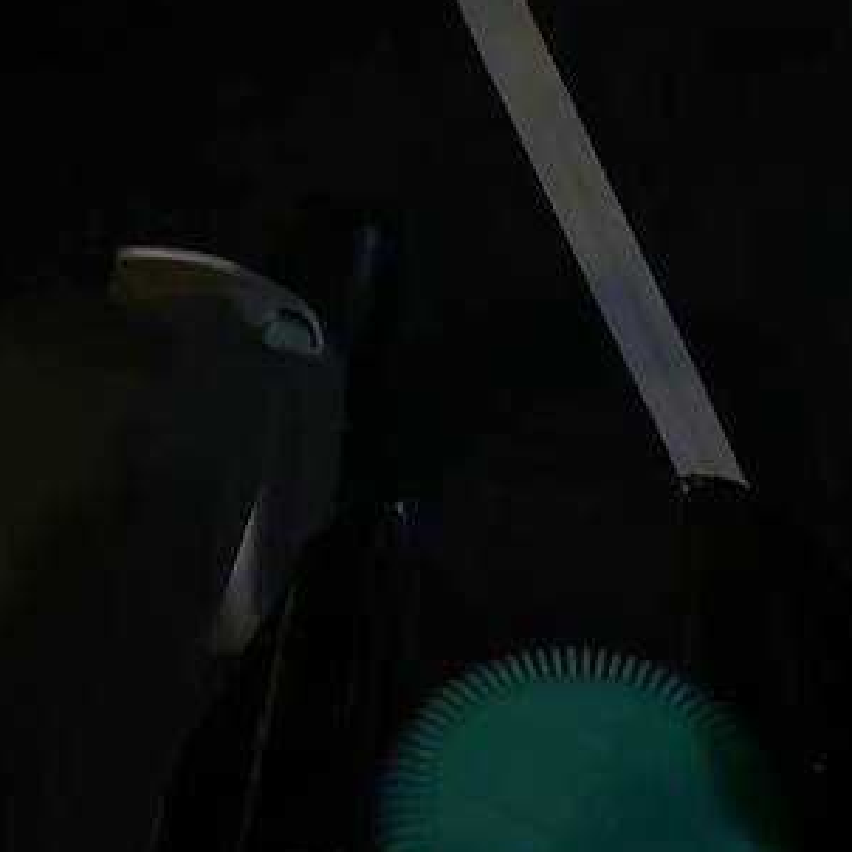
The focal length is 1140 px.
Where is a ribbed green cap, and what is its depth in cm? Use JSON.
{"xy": [585, 839], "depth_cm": 7.1}
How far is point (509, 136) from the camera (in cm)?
57.8
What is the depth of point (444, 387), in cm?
58.8
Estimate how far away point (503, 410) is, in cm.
58.7
